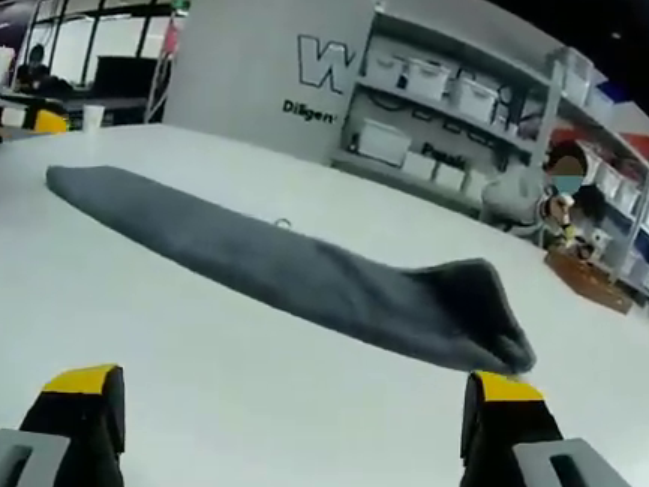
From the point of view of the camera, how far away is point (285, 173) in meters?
0.86

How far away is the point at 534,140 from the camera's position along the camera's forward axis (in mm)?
2384

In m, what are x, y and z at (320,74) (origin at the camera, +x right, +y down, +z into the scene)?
(-0.004, -1.480, 2.503)

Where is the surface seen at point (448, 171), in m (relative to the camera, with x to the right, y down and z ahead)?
(1.000, -0.554, 2.344)

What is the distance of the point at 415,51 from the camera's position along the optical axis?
2.31 metres

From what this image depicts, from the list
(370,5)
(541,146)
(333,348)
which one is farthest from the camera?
(370,5)

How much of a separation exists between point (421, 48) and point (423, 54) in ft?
0.18

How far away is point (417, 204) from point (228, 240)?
77.9 centimetres

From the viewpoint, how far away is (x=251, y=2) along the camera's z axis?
222.5cm

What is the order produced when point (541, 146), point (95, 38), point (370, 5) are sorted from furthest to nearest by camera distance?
point (95, 38)
point (370, 5)
point (541, 146)

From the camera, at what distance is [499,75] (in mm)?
2201

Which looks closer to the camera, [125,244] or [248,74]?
[125,244]

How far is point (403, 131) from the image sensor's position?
260.5 cm

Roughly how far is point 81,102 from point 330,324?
8.098 feet

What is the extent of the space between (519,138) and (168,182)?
7.686 feet

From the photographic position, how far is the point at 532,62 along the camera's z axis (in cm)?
217.7

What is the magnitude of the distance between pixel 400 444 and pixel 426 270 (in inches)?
10.33

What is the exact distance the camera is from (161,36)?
2.87 m

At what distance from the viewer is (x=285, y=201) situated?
61.8cm

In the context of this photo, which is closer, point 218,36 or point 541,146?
point 541,146

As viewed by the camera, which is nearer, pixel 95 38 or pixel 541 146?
pixel 541 146

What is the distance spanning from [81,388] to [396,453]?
201 mm

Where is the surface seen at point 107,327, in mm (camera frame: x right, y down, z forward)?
(-168, 69, 200)
